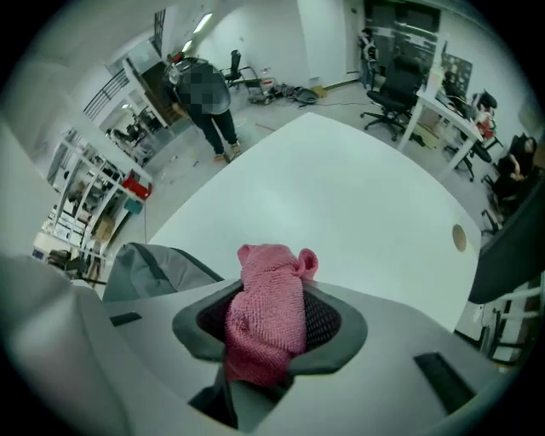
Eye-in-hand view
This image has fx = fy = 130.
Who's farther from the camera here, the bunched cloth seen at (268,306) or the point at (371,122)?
From the camera's viewpoint, the farther of the bunched cloth seen at (268,306) and the point at (371,122) is the point at (371,122).
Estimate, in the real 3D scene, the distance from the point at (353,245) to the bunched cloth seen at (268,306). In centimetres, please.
distance from the point at (353,245) to the bunched cloth seen at (268,306) is roughly 17.4 centimeters
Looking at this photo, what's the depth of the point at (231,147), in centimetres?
The estimated depth of the point at (231,147) from the camera is 157.5 centimeters.
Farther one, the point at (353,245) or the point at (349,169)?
Checking the point at (353,245) against the point at (349,169), the farther from the camera turns out to be the point at (349,169).
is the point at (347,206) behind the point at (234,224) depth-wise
No
